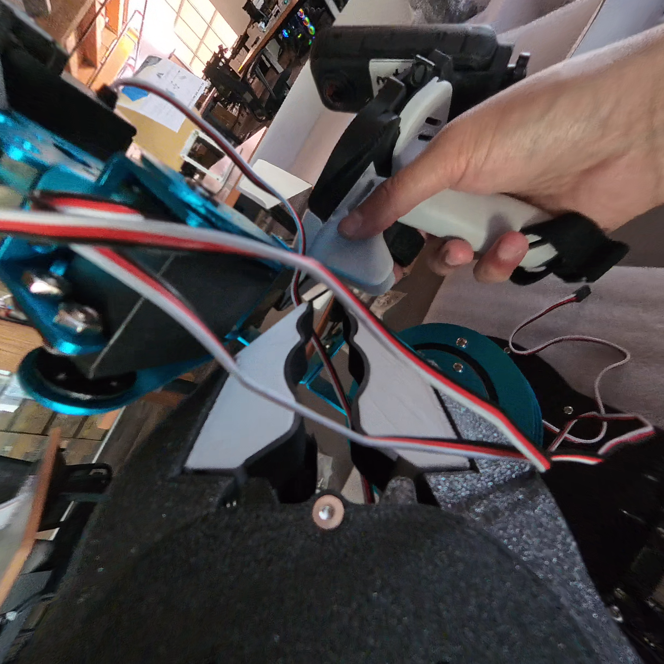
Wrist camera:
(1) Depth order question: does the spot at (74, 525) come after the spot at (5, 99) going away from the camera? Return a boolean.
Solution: True
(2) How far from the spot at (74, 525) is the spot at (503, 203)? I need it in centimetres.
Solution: 233.9cm.
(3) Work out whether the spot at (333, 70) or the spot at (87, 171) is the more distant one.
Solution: The spot at (333, 70).
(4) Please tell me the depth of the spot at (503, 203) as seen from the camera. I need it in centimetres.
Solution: 14.4cm.
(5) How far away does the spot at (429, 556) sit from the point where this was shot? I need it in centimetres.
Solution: 4.6cm.
